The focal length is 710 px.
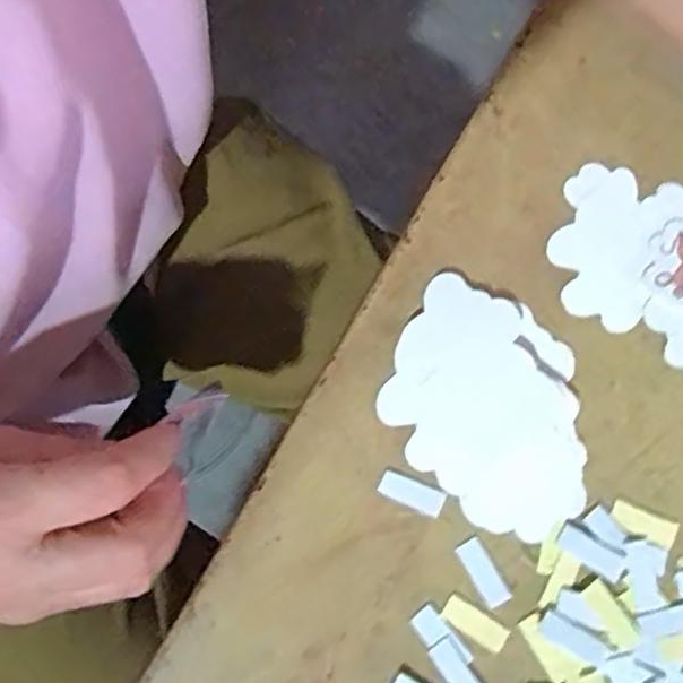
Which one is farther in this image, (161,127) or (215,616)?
(161,127)

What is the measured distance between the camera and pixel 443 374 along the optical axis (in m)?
0.31

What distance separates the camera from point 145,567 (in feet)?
0.87

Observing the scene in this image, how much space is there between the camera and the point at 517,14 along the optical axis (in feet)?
3.70

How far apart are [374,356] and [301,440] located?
0.162 ft

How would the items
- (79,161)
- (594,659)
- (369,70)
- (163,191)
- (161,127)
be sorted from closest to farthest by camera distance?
1. (594,659)
2. (79,161)
3. (161,127)
4. (163,191)
5. (369,70)

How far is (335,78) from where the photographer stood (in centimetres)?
116.9

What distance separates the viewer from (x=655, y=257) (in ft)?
1.07

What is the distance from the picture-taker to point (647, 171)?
336mm

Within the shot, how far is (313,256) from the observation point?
0.44m

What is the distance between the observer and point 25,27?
0.26 meters

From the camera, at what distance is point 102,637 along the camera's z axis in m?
0.41

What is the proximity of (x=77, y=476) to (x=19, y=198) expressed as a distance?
0.13 meters

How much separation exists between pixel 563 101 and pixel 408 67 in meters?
0.89

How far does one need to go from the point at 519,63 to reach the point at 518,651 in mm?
269

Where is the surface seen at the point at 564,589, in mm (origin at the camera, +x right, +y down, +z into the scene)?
(94, 104, 297)

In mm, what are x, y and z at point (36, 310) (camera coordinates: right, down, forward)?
(-157, -16, 364)

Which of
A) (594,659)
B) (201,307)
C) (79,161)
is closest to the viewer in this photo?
(594,659)

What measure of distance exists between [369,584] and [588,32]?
0.28 metres

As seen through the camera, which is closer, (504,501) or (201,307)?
(504,501)

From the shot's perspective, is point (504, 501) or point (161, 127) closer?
point (504, 501)

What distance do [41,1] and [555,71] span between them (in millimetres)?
232

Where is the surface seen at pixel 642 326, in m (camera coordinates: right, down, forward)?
(0.137, -0.007, 0.321)
